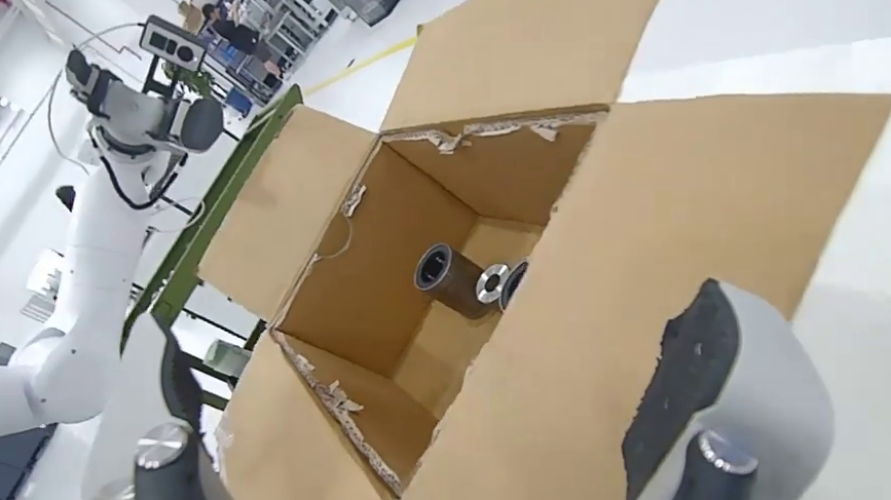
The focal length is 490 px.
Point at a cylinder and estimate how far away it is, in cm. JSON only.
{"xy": [445, 272], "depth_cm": 45.6}
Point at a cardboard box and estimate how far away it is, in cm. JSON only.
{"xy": [386, 355], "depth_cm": 56.2}
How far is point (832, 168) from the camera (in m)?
0.154
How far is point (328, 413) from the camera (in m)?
0.335
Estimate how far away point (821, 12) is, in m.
1.100
